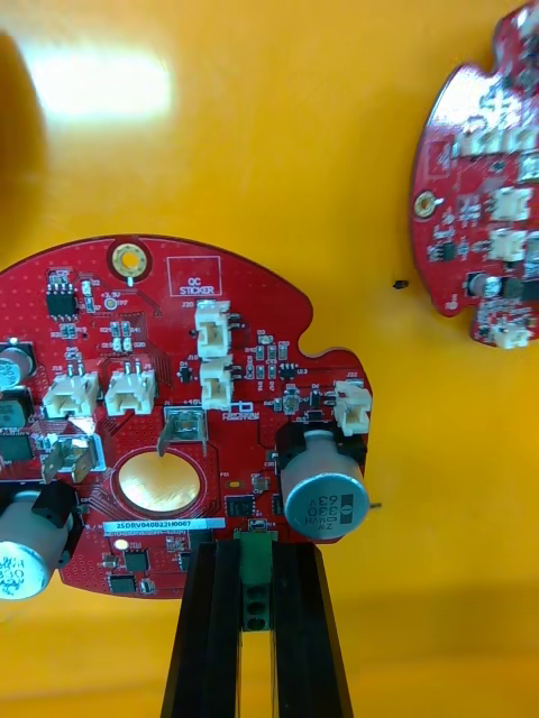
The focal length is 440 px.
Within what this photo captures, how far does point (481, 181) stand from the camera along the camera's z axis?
118 mm

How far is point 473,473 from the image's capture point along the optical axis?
169 mm

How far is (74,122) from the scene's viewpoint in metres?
0.115

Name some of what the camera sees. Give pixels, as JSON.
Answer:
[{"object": "green connector", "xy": [258, 563]}]

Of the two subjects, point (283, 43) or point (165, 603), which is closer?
point (283, 43)

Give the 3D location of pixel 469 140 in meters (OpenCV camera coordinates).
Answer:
(0.053, -0.053, 0.111)

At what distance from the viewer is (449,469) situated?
16.7 centimetres

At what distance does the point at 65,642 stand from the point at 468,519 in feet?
0.560

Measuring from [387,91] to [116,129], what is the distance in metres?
0.075

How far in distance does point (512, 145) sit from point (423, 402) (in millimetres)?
84

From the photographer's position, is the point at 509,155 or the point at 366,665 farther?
the point at 366,665

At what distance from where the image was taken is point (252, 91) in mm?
117

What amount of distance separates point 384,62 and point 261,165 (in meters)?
0.043

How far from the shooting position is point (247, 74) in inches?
4.57

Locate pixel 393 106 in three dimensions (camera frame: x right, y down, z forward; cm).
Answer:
(3.8, -6.8, 12.2)

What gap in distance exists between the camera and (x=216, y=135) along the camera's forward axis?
0.120 meters

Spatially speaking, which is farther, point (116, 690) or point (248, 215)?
point (116, 690)

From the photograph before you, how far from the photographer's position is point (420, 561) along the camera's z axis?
7.16 inches
